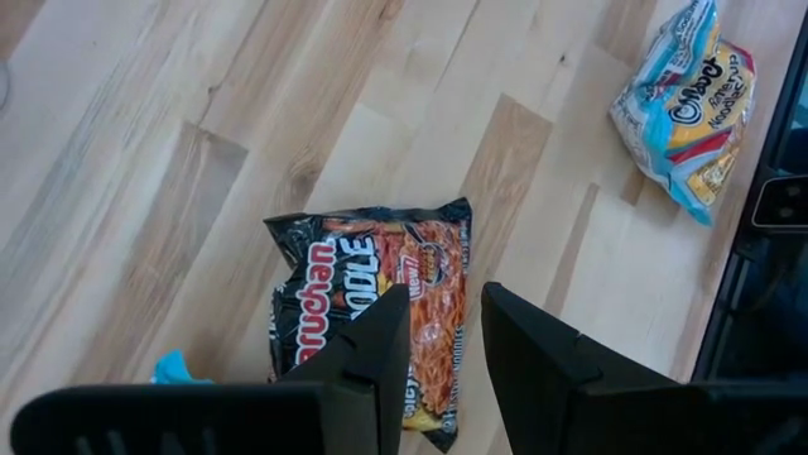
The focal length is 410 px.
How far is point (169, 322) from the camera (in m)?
0.231
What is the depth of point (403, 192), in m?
0.269
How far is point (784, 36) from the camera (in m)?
0.360
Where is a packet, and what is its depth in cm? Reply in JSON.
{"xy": [679, 113], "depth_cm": 27.0}
